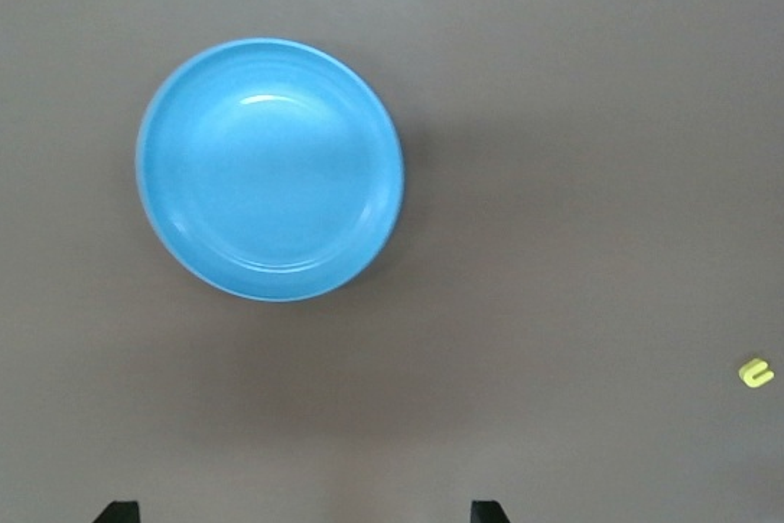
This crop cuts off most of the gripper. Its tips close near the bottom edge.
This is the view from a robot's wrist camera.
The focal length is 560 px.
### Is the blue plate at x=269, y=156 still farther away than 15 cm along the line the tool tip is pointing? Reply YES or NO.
YES.

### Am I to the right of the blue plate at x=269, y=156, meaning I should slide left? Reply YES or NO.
YES.

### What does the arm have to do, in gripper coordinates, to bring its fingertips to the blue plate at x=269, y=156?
4.7 cm left / 15.0 cm up / 28.4 cm forward.

